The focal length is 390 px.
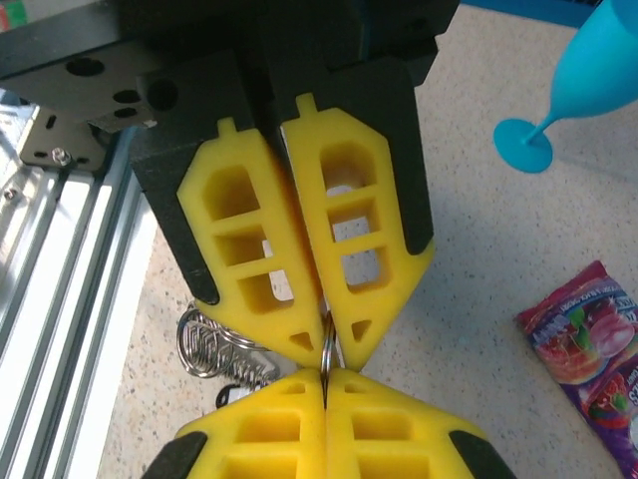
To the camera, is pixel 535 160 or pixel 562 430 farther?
pixel 535 160

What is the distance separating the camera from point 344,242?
0.270 feet

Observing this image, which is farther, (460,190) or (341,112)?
(460,190)

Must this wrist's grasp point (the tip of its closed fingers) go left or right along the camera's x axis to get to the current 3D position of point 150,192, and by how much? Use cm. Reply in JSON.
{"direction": "left", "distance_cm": 3.6}

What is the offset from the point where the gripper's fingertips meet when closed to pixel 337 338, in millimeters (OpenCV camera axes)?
(3, -12, 1)

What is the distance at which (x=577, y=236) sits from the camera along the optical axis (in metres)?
0.415

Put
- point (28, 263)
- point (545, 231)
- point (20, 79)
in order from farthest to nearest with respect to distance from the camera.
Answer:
point (545, 231), point (28, 263), point (20, 79)

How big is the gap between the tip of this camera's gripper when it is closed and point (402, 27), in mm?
92

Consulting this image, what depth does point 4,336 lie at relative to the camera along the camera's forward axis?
0.951 ft

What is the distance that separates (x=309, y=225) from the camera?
8.1cm

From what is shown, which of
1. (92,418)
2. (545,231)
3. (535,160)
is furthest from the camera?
(535,160)

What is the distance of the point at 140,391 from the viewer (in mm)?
291

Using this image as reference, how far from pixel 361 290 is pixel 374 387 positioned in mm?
21

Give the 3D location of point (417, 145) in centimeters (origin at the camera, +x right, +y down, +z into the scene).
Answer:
(1.9, -1.9, 7.6)

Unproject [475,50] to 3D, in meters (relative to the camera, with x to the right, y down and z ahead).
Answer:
(0.200, -0.249, 0.500)

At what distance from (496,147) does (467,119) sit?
0.155 ft

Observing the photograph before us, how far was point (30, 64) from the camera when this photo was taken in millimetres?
70

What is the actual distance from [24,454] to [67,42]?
310 mm

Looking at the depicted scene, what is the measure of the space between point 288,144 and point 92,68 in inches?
1.63

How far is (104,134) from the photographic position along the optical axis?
1.171 ft

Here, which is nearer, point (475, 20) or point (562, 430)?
point (562, 430)

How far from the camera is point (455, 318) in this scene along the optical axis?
14.03 inches

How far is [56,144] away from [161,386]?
234 millimetres

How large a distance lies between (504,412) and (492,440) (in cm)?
2.6

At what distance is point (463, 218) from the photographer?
0.399 metres

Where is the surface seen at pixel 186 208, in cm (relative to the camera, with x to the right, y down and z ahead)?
(-2.7, -0.7, 7.9)

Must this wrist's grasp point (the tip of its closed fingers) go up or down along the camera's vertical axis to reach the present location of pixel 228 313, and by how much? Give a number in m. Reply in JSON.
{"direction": "up", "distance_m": 0.019}
